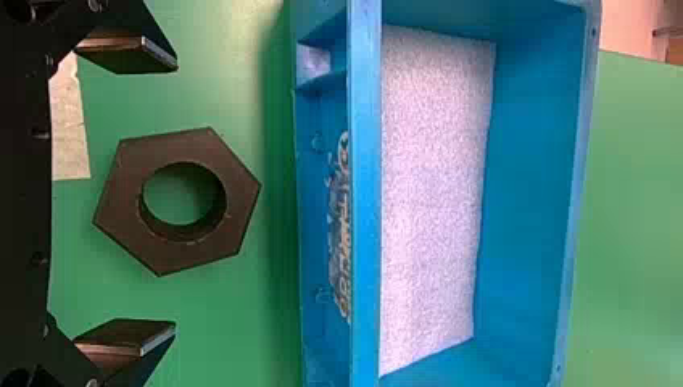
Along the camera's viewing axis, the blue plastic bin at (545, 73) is 313 millimetres out.
